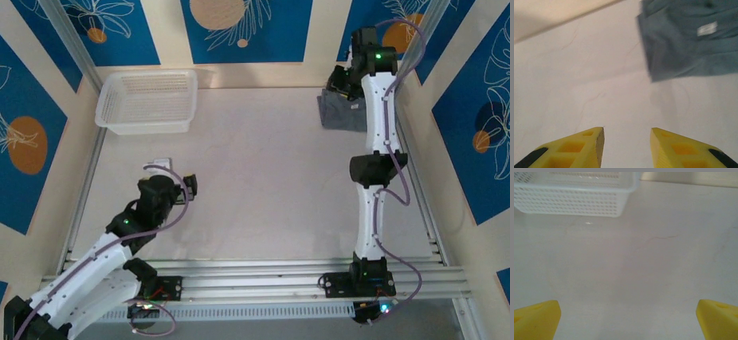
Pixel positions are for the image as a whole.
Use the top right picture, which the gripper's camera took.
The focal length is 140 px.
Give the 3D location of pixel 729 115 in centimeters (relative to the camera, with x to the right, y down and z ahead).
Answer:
(21.5, 6.4, 28.2)

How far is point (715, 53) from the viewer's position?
26.0cm

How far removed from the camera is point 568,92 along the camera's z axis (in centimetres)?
38.6

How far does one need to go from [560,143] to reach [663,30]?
0.289 metres

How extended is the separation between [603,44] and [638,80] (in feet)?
0.429

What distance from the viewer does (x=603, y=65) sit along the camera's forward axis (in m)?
0.357

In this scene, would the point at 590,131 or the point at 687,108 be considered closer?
the point at 590,131

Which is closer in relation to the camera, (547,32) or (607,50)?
(607,50)

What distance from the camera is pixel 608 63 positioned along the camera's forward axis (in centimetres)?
35.3

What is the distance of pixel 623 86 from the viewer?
1.125ft

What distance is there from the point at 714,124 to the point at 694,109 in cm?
4.8

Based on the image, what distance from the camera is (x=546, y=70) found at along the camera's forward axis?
16.01 inches

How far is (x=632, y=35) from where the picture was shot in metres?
0.336

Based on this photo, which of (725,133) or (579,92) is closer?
(725,133)

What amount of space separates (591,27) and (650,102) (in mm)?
248

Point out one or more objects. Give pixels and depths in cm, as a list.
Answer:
- slate-grey fabric t-shirt [689,45]: 27.7 cm

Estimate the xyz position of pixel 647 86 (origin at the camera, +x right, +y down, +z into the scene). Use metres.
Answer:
(0.053, 0.005, 0.327)

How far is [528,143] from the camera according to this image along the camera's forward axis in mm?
426
